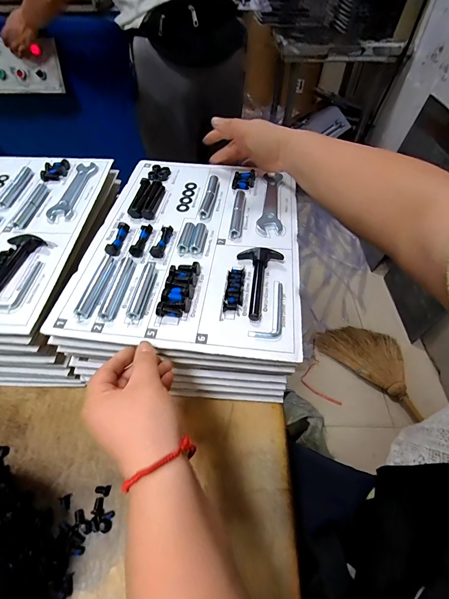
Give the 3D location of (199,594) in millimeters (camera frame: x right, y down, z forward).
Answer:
(-16, 186, 190)

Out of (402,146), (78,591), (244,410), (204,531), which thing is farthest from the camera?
(402,146)

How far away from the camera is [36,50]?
3.629ft

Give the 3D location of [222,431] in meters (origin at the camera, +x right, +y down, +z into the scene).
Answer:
(-0.003, 0.186, 0.428)

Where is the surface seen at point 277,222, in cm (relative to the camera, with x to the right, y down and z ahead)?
(7.5, -11.0, 43.3)

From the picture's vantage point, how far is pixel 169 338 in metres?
0.32

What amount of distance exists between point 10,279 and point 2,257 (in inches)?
1.39

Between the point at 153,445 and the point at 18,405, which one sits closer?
the point at 153,445

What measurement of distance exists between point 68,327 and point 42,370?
0.14 m

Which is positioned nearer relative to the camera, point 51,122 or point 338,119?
point 51,122

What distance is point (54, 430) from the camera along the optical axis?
0.43m

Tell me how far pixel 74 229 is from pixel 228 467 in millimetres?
398

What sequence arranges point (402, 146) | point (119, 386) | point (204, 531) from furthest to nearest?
point (402, 146)
point (119, 386)
point (204, 531)

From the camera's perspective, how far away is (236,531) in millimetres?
366

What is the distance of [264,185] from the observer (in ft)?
1.63

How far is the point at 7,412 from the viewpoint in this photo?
0.45 meters

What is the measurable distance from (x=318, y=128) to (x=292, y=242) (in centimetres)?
193.5

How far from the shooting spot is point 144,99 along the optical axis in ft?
2.94

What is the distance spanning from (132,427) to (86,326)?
152 millimetres

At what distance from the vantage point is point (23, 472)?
1.296ft

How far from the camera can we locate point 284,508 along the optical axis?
0.38 metres

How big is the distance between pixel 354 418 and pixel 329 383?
0.15 meters
